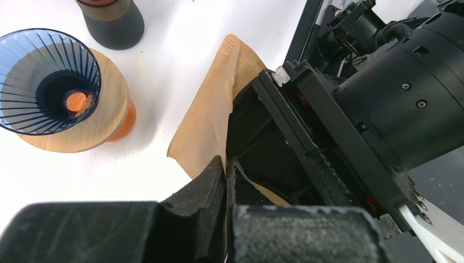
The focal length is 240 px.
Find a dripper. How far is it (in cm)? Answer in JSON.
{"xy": [48, 82], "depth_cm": 24.7}
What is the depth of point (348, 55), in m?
0.456
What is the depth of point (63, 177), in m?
0.365
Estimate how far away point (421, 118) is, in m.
0.101
